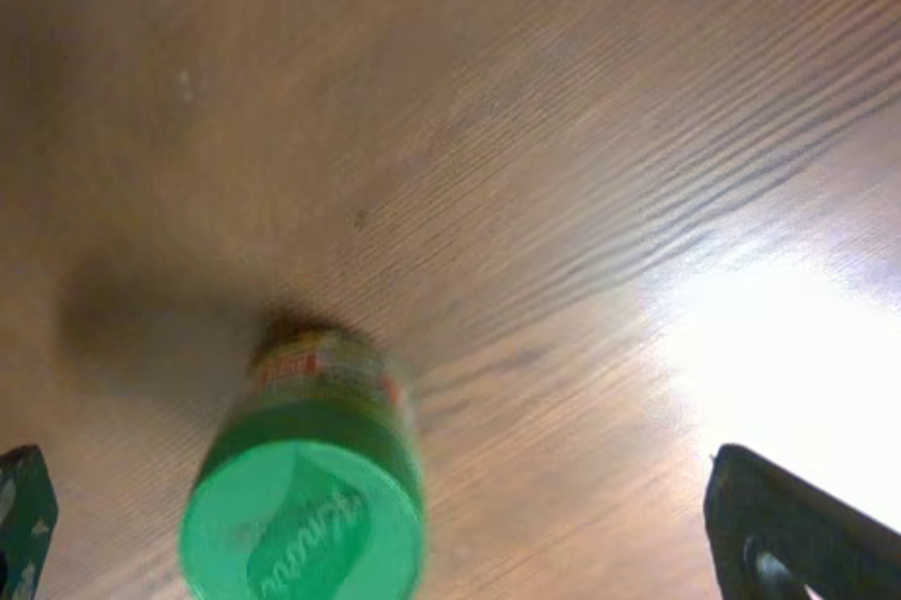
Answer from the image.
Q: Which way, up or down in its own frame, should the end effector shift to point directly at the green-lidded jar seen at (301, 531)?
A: Down.
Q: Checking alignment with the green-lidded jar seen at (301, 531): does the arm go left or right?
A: Left.
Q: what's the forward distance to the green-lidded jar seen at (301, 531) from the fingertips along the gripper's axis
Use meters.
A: Around 0.049 meters.
